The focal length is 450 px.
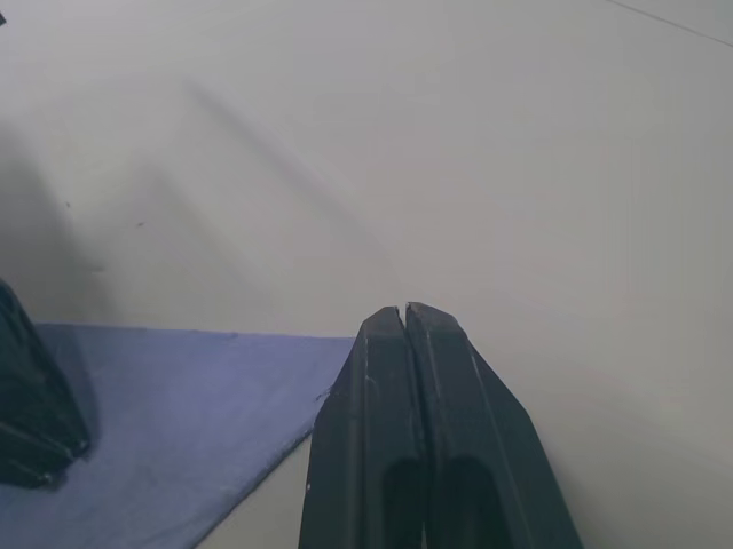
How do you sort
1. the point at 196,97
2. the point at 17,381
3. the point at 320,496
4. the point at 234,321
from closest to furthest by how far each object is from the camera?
the point at 320,496, the point at 17,381, the point at 234,321, the point at 196,97

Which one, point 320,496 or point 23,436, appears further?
point 23,436

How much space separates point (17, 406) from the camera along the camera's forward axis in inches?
3.21

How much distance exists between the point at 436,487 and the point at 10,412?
0.078 m

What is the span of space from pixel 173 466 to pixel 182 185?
99mm

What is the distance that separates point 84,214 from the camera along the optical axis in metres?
0.151

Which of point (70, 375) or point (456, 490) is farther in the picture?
point (70, 375)

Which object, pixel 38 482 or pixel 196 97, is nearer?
pixel 38 482

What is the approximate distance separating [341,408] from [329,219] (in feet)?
0.267

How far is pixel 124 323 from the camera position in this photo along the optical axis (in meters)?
0.115

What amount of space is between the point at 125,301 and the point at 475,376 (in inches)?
3.87

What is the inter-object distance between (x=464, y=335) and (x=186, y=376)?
0.064 meters

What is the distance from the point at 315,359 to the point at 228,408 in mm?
21

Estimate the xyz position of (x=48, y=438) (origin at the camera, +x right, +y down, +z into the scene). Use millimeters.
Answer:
(-62, 32, 86)

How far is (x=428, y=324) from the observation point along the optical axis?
78mm

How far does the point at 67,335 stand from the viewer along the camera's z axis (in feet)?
0.359

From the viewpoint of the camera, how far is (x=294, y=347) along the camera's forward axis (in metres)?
0.103

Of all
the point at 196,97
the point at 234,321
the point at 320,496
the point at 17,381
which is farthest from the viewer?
the point at 196,97

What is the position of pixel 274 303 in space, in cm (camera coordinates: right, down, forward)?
(-2.4, 0.8, 11.6)

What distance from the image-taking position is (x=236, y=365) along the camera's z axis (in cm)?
10.2

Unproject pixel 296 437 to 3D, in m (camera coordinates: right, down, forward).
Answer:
(-0.014, 0.034, 0.090)

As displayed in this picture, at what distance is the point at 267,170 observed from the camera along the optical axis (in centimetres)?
15.7

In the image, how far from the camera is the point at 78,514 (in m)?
0.085
